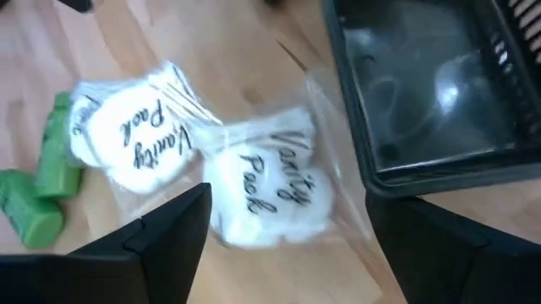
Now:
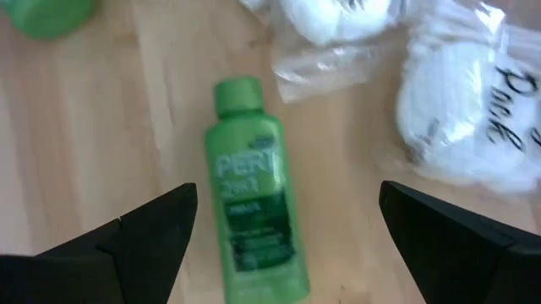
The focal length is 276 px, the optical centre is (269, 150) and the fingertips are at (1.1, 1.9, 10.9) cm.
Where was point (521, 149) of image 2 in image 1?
[274, 211]
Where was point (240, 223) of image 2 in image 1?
out of view
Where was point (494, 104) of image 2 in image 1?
[248, 185]
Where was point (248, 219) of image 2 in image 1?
out of view
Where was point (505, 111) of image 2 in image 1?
[253, 189]
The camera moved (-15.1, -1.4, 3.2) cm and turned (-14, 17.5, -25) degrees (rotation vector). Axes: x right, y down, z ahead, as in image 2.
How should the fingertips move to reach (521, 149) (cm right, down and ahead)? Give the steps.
Same point in image 1: (274, 211)
Lens distortion: small
Without the rotation = (274, 211) rotated by (14, -17.5, 25) degrees = (178, 123)
Shift in x = 178 - 521 = -343 px
Pixels from centre = 178 - 269 = -91 px
Depth = (focal length * move right - pixels from centre * move ahead) / shift = (276 * (-15.1) - (-91) * 3.2) / (-343) = (-4167.6 - (-291.2)) / (-343) = -3876.4 / (-343) = 11.3 cm
Right of the camera = (x - centre x) * depth / focal length = (521 - 269) * 11.3 / 276 = 10.3 cm
Down from the camera = (y - centre y) * depth / focal length = (149 - 150) * 11.3 / 276 = 0.0 cm
From the fingertips = (right, down, depth) - fingertips = (10.3, 0.0, 11.3) - (1.1, 1.9, 10.9) = (9.2, -1.9, 0.4) cm
Would the fingertips close on that exact spot? no
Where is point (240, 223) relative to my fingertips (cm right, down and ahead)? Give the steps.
Same point in image 1: out of view, so can't triangulate
Depth ≈ 10.8 cm
Right of the camera = (x - centre x) * depth / focal length = (240 - 269) * 10.8 / 276 = -1.1 cm
Down from the camera = (y - centre y) * depth / focal length = (223 - 150) * 10.8 / 276 = 2.9 cm
From the fingertips = (right, down, depth) - fingertips = (-1.1, 2.9, 10.8) - (1.1, 1.9, 10.9) = (-2.2, 1.0, -0.1) cm
Would the fingertips close on that exact spot? maybe
